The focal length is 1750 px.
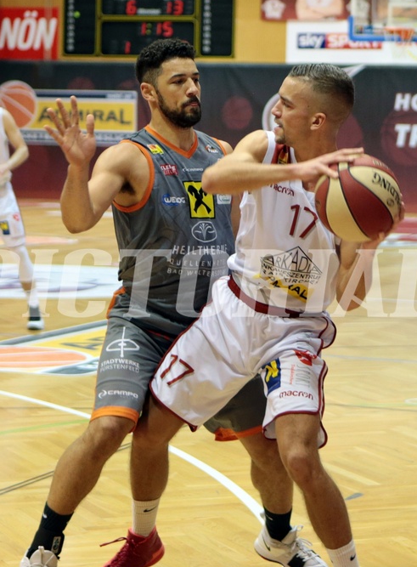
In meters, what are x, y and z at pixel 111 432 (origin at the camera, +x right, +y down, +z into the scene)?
(-0.34, 0.52, 6.08)

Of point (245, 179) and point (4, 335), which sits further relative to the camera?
point (4, 335)

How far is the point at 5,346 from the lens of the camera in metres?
13.8

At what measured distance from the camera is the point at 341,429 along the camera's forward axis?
10.0 m

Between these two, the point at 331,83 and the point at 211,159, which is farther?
the point at 211,159

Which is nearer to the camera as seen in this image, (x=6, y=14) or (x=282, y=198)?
(x=282, y=198)

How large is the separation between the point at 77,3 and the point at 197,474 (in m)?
26.6

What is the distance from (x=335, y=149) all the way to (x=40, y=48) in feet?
101

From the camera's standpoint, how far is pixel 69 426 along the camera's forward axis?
10.0 m

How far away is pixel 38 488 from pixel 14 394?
315 centimetres

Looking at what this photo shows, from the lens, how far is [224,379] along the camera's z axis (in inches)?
252

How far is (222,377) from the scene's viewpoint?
6.39 meters

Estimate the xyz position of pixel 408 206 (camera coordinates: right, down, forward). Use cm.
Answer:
(355, -136, 3117)

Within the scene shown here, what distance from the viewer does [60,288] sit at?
61.0 feet

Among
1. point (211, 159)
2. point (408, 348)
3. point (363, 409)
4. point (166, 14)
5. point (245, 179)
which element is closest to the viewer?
point (245, 179)

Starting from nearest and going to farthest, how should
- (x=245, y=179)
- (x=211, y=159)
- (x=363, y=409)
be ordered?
1. (x=245, y=179)
2. (x=211, y=159)
3. (x=363, y=409)

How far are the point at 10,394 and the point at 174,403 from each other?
5098 millimetres

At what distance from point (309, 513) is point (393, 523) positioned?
6.08 ft

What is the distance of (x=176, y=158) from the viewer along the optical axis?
23.5ft

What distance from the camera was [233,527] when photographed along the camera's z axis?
7495 millimetres

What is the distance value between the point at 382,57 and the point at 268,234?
2781 centimetres

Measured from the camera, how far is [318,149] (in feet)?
20.8

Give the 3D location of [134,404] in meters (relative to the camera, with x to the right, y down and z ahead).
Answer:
(-0.26, 0.43, 6.26)
